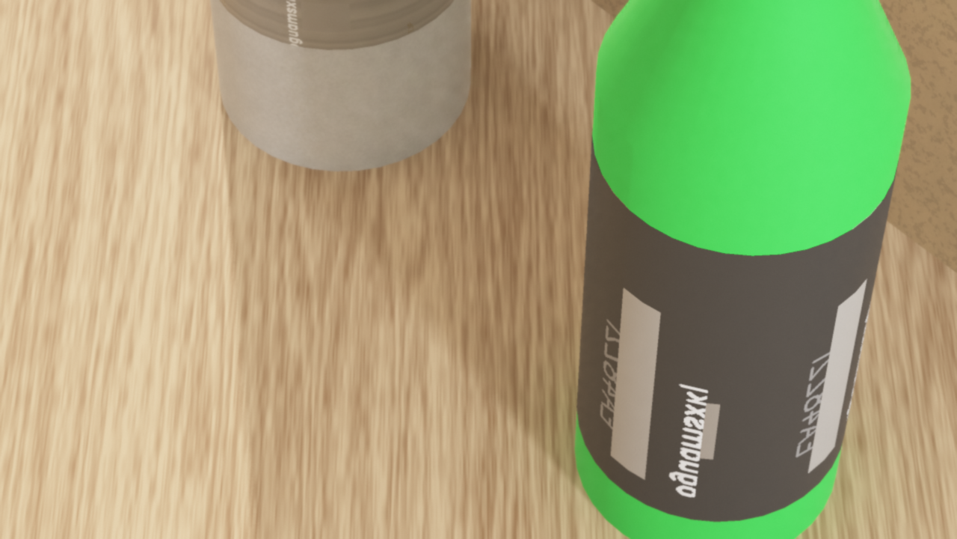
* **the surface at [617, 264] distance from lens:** 18.2 inches
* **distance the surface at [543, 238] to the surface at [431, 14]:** 2.2 inches
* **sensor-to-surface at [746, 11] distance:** 16.3 inches
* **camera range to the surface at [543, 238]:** 22.5 inches
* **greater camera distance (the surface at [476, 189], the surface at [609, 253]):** the surface at [476, 189]
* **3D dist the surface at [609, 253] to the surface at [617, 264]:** 0.1 inches
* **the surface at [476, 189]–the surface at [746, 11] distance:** 6.9 inches
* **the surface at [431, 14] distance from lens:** 21.9 inches
